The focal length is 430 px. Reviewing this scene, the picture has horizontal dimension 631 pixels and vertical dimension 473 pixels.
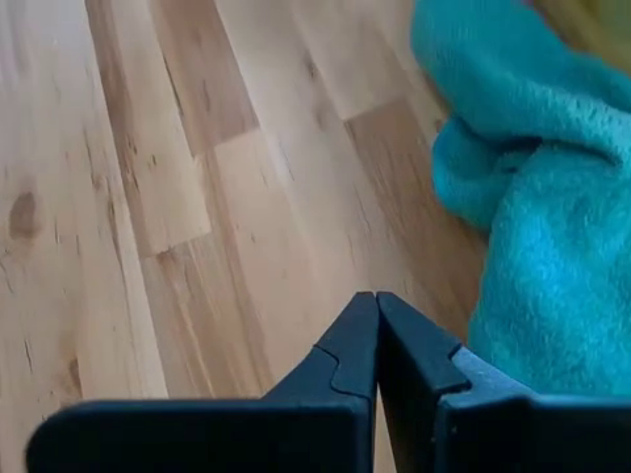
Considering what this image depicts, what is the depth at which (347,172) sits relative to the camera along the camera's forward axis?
0.228m

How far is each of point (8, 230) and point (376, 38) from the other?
0.247 metres

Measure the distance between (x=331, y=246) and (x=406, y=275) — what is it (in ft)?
0.132

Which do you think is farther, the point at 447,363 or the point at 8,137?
the point at 8,137

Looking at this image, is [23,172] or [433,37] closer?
[433,37]

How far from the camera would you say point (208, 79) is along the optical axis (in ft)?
0.879

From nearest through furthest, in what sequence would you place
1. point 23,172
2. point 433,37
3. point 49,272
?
1. point 433,37
2. point 49,272
3. point 23,172

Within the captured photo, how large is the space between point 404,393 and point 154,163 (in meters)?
0.223

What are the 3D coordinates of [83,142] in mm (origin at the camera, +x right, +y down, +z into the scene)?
(-144, -58, 273)

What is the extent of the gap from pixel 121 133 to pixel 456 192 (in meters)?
0.205

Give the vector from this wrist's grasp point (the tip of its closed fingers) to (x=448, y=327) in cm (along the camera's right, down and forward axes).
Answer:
(4.5, 2.3, 8.5)

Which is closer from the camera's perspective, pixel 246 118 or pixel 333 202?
pixel 333 202

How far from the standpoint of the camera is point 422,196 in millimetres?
215

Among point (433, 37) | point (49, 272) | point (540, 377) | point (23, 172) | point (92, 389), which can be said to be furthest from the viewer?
point (23, 172)

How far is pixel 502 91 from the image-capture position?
167 millimetres

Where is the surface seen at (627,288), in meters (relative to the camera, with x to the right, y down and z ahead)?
(0.119, 0.020, 0.154)

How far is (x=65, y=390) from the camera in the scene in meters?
0.223

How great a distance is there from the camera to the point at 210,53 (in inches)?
10.80

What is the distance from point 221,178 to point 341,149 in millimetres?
69

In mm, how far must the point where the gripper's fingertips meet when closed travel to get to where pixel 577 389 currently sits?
90

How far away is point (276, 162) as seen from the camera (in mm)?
239

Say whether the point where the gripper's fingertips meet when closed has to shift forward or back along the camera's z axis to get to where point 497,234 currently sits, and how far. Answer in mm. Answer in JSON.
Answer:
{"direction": "forward", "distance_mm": 55}

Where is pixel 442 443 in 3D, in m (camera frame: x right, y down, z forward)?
(0.018, 0.029, 0.058)

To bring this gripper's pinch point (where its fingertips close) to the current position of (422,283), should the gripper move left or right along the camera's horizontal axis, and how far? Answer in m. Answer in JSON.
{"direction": "right", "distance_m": 0.034}

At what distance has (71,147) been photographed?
27.3cm

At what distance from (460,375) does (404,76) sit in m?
0.210

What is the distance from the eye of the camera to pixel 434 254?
20.5 cm
